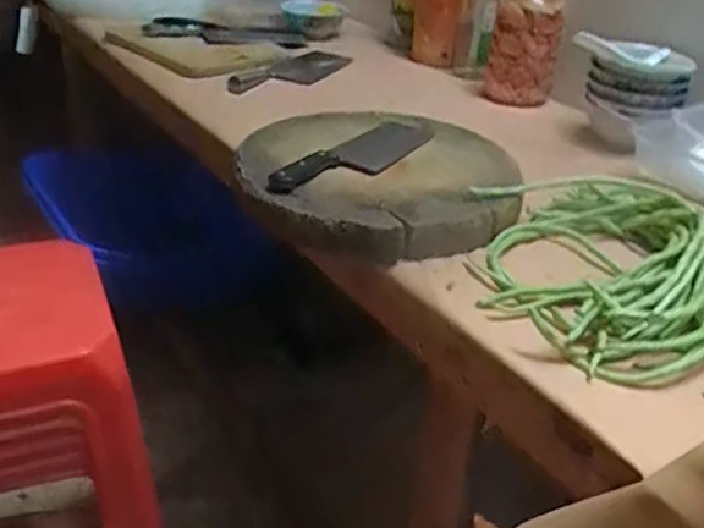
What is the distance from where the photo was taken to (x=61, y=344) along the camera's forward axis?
855mm

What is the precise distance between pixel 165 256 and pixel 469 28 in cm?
77.3

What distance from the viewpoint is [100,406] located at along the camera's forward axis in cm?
83.9

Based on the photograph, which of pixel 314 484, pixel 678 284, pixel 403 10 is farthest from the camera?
pixel 403 10

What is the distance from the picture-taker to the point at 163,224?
53.45 inches

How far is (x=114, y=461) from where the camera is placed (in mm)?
877

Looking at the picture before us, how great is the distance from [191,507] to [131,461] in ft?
1.550

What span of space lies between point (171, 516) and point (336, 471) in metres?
0.310

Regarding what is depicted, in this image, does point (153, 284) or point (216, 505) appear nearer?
point (216, 505)

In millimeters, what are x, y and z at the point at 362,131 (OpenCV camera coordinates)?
(14, -178, 967)

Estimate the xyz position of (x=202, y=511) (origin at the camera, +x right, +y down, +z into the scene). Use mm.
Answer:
(-272, 450, 1310)

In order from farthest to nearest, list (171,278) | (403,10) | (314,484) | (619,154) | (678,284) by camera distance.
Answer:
(403,10)
(171,278)
(314,484)
(619,154)
(678,284)

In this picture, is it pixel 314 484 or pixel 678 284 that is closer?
pixel 678 284

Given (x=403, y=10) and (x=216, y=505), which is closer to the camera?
(x=216, y=505)

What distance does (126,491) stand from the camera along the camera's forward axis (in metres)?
0.903

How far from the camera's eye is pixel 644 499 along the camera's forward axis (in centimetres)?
51.6

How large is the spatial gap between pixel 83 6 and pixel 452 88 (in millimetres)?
634

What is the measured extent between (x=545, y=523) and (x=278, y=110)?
896 millimetres

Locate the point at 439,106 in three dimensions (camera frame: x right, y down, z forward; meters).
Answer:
(0.155, -0.279, 1.282)

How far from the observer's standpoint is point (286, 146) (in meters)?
0.906

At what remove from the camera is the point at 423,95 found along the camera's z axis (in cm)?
131.4

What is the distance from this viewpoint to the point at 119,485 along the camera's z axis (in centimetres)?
89.5

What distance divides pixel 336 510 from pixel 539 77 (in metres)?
0.837
